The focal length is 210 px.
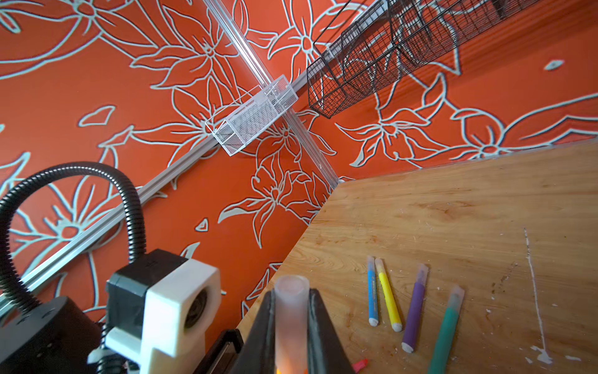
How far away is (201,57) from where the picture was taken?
0.681m

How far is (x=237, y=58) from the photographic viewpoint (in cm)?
75.0

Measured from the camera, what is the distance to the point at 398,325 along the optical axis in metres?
0.325

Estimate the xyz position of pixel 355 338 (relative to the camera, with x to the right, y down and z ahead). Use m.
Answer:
(0.110, 0.254, 0.361)

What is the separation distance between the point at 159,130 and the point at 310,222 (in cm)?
58.7

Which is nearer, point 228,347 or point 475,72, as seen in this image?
point 228,347

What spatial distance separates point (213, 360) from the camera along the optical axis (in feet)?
0.497

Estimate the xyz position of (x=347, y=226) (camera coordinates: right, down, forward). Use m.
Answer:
(0.162, 0.126, 0.615)

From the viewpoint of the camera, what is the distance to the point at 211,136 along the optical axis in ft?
2.131

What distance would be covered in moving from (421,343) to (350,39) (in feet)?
1.870

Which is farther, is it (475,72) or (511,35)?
(475,72)

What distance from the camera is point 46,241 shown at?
0.451 meters

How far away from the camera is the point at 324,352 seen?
0.059 metres

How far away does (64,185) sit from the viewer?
0.477 m

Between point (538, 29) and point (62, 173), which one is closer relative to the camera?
point (62, 173)

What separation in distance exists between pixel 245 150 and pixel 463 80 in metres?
0.604

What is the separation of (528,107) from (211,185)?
76.5cm
